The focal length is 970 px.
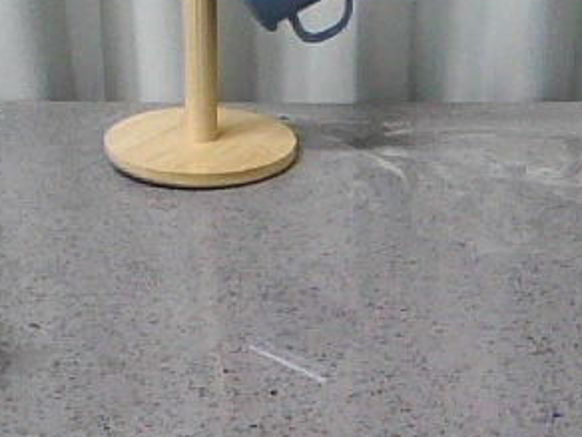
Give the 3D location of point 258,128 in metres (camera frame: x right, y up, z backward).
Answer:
(-0.022, 0.061, -0.670)

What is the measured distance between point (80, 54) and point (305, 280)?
15.41 inches

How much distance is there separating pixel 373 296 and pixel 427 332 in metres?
0.041

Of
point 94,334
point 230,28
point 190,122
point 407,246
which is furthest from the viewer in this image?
point 230,28

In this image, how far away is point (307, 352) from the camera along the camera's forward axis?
16.50 inches

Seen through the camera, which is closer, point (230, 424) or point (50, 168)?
point (230, 424)

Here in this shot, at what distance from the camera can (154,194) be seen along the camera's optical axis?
0.596 m

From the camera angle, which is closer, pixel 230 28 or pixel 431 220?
pixel 431 220

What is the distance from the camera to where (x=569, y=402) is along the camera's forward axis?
14.94 inches

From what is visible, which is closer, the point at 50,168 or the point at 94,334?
the point at 94,334

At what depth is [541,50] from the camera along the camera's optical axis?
0.775 metres

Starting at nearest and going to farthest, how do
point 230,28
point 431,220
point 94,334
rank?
point 94,334
point 431,220
point 230,28

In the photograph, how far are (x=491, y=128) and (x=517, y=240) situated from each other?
20.5 centimetres

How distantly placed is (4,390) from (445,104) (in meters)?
0.475

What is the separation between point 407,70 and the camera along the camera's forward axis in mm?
796

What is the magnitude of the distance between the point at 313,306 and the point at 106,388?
11.0 centimetres

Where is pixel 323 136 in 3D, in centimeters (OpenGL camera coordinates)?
(2.4, 5.8, -69.9)

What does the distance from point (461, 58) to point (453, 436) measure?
0.483m

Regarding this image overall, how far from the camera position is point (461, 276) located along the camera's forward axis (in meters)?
0.487

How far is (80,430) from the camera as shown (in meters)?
0.368

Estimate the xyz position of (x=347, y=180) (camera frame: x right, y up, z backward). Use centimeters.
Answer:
(3.6, 2.4, -61.6)

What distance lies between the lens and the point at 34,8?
2.517 ft

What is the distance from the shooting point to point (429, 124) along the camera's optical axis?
0.729 meters
